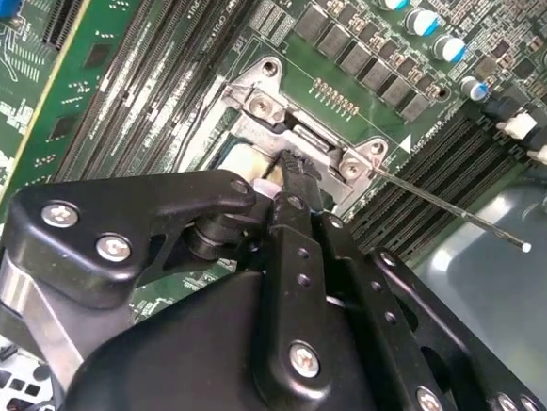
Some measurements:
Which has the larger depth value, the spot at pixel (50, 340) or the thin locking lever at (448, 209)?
The thin locking lever at (448, 209)
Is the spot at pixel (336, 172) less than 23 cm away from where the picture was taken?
Yes
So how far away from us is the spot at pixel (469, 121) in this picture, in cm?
15.0 cm
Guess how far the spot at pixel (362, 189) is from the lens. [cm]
16.7 cm
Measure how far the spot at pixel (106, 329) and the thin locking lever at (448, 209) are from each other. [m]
0.153 m
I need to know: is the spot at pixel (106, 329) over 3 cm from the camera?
Yes
